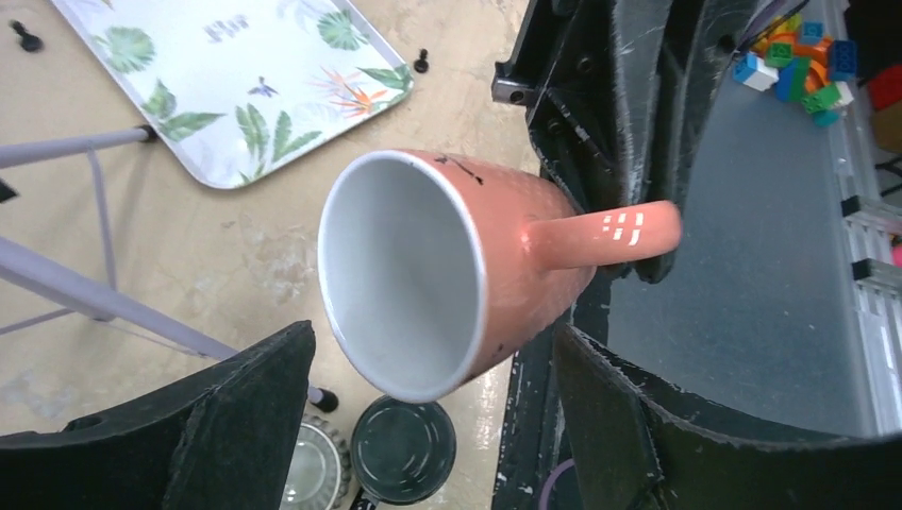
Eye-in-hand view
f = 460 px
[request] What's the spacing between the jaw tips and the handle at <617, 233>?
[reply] 2.6 inches
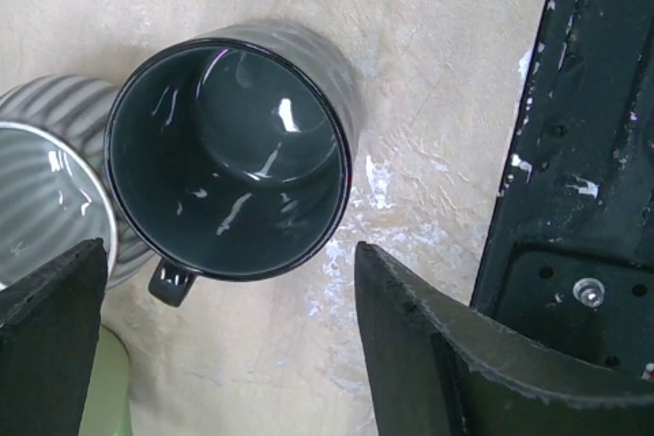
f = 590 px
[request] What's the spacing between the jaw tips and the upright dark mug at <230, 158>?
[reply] 5.6 inches
